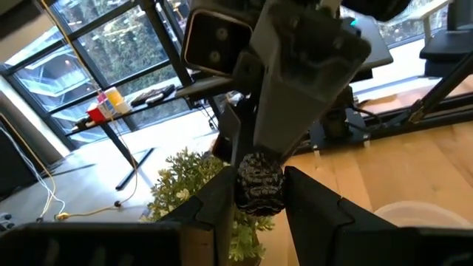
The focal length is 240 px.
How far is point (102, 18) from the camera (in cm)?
314.2
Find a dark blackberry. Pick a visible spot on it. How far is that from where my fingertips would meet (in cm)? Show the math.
Where the fingertips would meet: at (260, 177), depth: about 11.0 cm
Dark blackberry: at (259, 183), depth: about 9.8 cm
Forward = object depth - fingertip depth = 9.8 - 11.0 = -1.2 cm
Right of the fingertips: about -0.2 cm
Down from the fingertips: about 0.1 cm
Distance = sqrt(forward^2 + right^2 + down^2) = sqrt((-1.2)^2 + (-0.2)^2 + 0.1^2) = 1.2 cm
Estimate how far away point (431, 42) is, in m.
1.38
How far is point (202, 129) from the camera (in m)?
3.09
